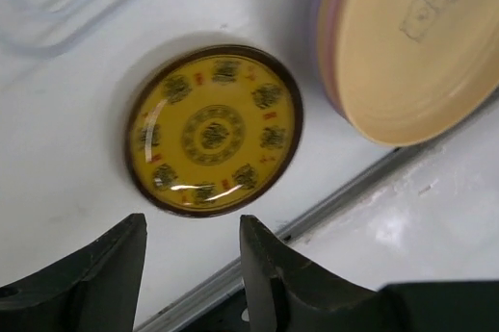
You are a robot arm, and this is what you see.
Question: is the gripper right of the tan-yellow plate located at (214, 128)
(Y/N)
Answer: N

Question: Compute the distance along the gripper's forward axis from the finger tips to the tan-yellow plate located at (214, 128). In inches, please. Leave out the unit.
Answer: 5.7

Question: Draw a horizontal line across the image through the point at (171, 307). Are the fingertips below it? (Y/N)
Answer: N

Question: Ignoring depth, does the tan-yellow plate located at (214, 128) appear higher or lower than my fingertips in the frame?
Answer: higher

